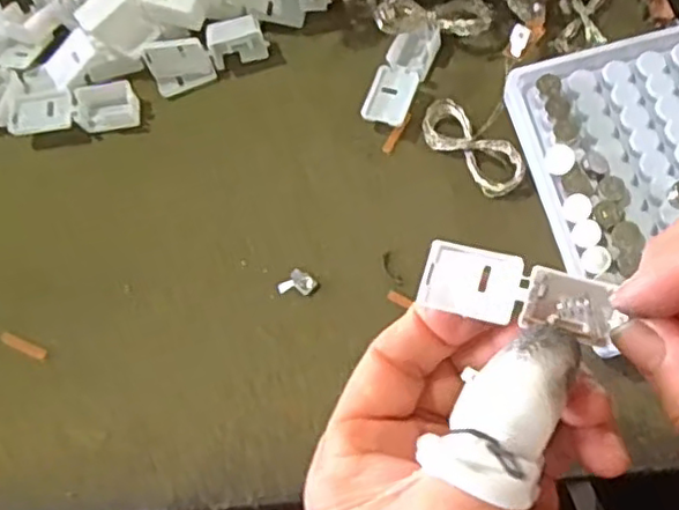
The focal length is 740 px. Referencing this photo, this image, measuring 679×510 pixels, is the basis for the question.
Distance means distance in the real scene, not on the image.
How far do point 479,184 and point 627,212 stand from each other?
6.6 centimetres

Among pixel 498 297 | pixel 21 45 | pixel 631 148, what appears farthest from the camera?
pixel 21 45

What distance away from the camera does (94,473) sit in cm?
31.6

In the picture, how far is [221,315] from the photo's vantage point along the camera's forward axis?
1.085 ft

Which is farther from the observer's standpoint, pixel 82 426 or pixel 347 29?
pixel 347 29

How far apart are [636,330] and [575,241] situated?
0.334 ft

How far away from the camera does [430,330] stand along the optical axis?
0.713 feet

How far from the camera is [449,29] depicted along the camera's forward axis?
34.8 cm

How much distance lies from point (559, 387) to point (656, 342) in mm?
29

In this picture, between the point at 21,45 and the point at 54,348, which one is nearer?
the point at 54,348

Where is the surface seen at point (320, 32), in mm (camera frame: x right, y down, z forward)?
(-8, -107, 370)

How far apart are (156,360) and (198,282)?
0.121 feet

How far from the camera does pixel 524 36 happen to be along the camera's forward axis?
0.32m

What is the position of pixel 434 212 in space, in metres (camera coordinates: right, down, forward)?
(0.043, -0.019, 0.327)

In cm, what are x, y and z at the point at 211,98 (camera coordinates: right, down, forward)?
(-5.8, -7.3, 36.9)

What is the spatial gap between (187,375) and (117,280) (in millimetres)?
57

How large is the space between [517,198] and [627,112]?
59 millimetres

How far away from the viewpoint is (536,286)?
7.90 inches

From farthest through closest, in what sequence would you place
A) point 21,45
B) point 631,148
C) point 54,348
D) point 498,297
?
point 21,45 → point 54,348 → point 631,148 → point 498,297

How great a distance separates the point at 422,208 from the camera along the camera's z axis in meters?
0.33

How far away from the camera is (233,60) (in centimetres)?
37.1

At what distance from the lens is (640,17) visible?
1.118 ft

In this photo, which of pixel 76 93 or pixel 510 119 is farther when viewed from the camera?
pixel 76 93
